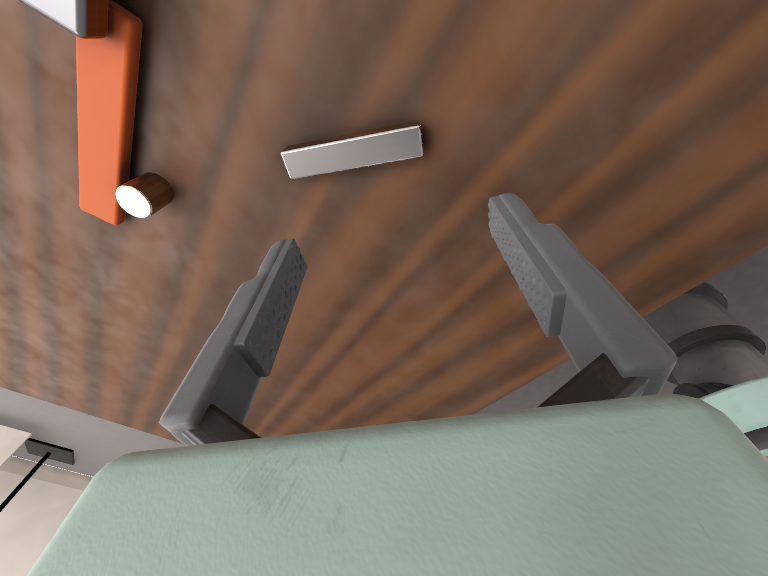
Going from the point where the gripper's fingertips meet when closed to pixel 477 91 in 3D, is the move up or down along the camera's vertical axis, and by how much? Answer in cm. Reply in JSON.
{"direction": "up", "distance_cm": 10.0}

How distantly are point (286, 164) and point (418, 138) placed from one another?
92 mm

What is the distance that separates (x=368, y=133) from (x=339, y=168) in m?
0.030

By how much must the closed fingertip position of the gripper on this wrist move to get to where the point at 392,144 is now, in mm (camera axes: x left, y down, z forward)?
(-2, -71, 71)

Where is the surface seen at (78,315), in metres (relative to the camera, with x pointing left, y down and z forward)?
(0.355, 0.032, 0.364)

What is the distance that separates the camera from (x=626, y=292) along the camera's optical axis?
11.06 inches

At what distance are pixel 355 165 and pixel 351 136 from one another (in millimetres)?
18

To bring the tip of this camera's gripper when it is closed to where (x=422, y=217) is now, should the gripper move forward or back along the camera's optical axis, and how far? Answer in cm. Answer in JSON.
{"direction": "forward", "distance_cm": 11.9}

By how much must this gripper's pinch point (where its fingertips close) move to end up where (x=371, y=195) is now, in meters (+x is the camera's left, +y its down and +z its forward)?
(0.013, -0.049, 0.110)

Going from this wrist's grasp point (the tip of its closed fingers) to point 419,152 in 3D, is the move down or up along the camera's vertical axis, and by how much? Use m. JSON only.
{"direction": "up", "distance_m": 0.066}

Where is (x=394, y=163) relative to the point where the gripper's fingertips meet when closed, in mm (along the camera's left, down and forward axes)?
(-5, -68, 94)

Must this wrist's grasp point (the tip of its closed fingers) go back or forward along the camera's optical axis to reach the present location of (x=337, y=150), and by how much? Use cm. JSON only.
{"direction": "forward", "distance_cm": 7.6}

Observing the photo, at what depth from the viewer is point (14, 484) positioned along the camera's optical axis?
2.817 metres

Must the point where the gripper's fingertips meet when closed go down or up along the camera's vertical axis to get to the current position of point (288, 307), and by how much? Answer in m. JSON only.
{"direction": "down", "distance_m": 0.030}

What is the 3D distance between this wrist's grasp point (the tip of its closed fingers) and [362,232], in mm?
135

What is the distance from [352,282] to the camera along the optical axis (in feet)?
0.983

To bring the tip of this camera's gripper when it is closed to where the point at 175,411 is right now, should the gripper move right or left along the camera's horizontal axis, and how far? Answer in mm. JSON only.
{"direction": "left", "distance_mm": 51}

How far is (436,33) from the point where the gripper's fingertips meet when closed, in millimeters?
134

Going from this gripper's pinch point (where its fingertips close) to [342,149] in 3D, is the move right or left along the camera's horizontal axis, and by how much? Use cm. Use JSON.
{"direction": "left", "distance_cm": 3.1}

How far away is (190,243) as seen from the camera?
0.286 meters
